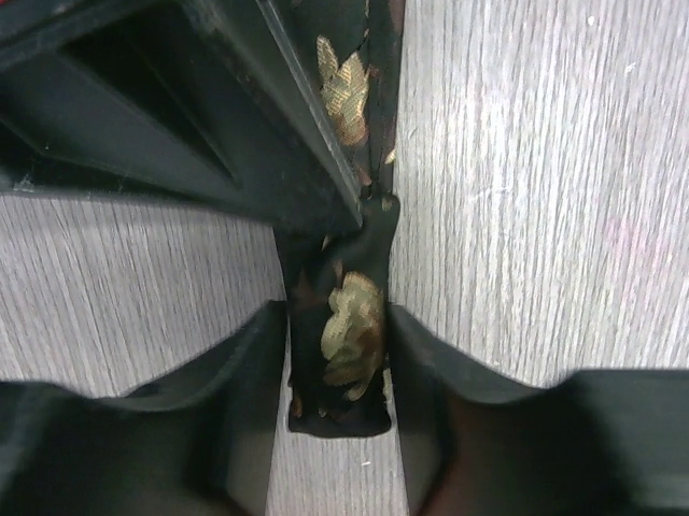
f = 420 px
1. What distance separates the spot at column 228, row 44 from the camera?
approximately 61 millimeters
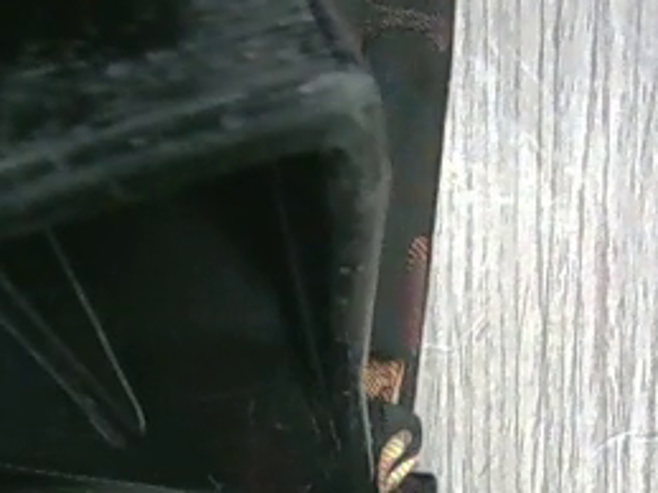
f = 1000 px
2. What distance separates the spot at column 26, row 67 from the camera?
approximately 61 millimeters
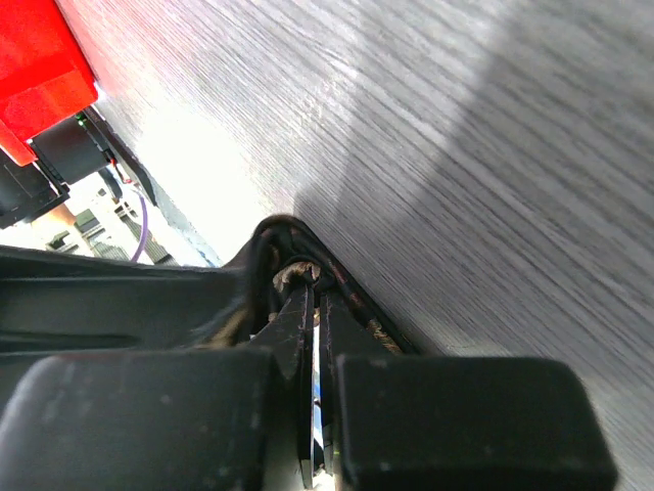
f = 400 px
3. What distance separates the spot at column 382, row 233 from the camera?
approximately 103 millimeters
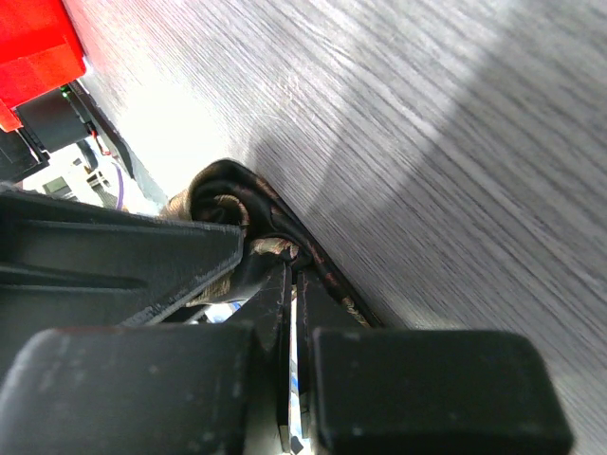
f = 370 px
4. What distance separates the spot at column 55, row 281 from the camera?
approximately 109 millimeters
